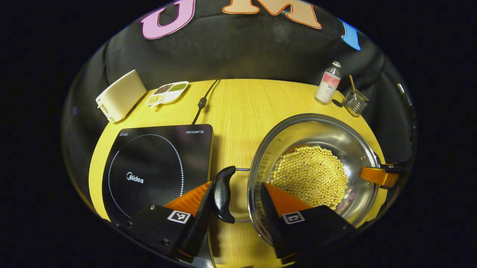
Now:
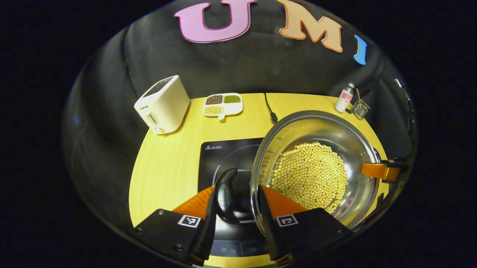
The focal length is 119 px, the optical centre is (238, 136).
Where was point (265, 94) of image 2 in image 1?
[218, 81]
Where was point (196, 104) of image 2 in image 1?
[151, 95]
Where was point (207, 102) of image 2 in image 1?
[155, 92]
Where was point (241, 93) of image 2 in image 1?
[193, 81]
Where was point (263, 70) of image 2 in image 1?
[213, 54]
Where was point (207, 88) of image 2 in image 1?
[162, 78]
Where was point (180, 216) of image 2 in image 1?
on the gripper
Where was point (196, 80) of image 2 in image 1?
[153, 72]
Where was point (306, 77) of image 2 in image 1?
[273, 59]
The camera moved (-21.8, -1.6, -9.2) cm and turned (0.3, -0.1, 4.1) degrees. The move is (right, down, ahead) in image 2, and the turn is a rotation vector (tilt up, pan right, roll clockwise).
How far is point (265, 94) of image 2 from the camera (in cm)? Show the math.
In image 1: (218, 81)
Lens distortion: too large to triangulate
Depth: about 50.5 cm
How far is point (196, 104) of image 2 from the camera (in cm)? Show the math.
In image 1: (151, 95)
Lens distortion: too large to triangulate
Depth: about 48.7 cm
